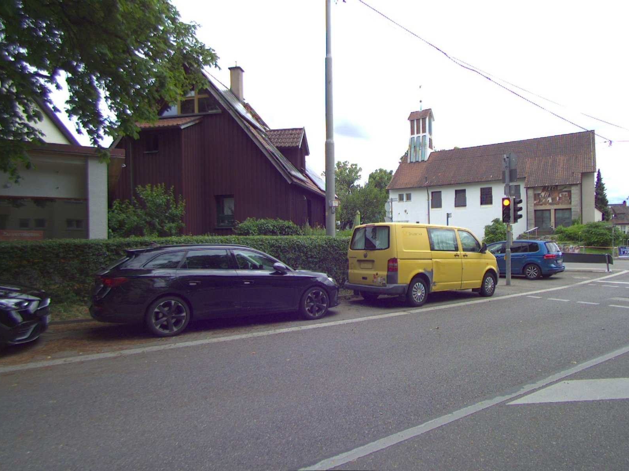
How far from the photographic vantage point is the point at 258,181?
1636 cm

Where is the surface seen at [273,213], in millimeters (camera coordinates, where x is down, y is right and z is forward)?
(-859, -1688, 16156)

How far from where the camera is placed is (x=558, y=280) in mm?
13825

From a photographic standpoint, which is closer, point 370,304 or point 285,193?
point 370,304

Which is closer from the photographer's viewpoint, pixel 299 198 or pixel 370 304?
pixel 370 304

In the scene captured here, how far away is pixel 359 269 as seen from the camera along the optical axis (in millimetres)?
9394

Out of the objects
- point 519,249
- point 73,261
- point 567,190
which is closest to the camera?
point 73,261

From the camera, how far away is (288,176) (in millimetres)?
15655

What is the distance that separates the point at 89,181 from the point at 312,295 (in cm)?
895

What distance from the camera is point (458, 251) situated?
1003 cm

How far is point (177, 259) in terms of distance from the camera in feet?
21.7

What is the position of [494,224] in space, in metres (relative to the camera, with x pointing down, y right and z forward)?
(-0.99, 16.73, 35.05)

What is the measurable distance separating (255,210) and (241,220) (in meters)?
1.66

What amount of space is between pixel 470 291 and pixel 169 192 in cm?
1122

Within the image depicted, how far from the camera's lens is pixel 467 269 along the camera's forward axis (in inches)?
402

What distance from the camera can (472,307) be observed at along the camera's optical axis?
8.49 meters

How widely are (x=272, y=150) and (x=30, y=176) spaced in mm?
7967

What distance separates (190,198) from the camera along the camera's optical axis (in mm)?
16414

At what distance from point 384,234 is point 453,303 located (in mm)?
2261

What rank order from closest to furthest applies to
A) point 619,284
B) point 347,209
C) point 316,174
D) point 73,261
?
1. point 73,261
2. point 619,284
3. point 347,209
4. point 316,174

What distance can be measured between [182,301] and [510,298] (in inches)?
312

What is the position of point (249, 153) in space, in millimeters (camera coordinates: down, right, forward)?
(-3307, -2707, 16454)

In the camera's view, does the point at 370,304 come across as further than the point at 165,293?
Yes
